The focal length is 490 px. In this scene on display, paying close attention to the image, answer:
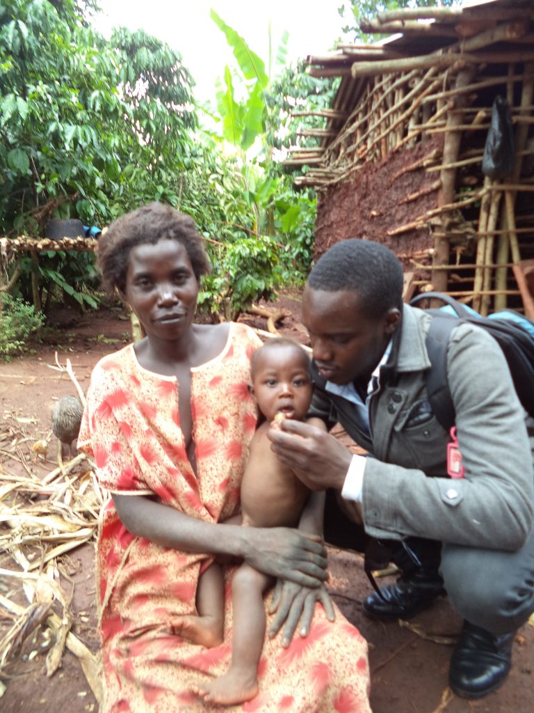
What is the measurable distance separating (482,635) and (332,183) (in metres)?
8.42

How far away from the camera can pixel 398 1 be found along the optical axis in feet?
34.8

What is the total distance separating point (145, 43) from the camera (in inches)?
390

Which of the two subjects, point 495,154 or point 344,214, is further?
point 344,214

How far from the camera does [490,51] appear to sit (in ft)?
14.0

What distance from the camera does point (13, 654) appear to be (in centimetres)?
190

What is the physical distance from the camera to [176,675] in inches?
55.8

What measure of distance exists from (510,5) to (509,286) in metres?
2.46

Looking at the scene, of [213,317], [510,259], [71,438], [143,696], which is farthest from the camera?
[213,317]

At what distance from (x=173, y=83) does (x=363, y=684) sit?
11.1 meters

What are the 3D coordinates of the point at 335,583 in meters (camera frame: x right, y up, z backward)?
(0.33, -1.10, -2.39)

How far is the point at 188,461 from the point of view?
5.45 feet

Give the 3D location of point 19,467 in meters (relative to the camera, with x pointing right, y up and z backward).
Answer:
(-1.79, -0.80, -3.55)

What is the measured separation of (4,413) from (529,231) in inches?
201

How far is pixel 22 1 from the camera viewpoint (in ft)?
19.5

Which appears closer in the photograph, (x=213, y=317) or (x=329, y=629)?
(x=329, y=629)

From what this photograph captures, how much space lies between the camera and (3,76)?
6.13 metres

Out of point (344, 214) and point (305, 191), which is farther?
point (305, 191)

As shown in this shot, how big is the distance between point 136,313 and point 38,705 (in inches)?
55.0

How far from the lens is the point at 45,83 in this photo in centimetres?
643

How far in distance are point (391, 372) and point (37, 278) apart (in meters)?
7.09

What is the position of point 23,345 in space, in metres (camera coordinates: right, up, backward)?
(-3.32, 0.15, -6.74)

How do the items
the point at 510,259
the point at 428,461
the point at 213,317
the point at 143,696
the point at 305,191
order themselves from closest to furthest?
1. the point at 143,696
2. the point at 428,461
3. the point at 510,259
4. the point at 213,317
5. the point at 305,191
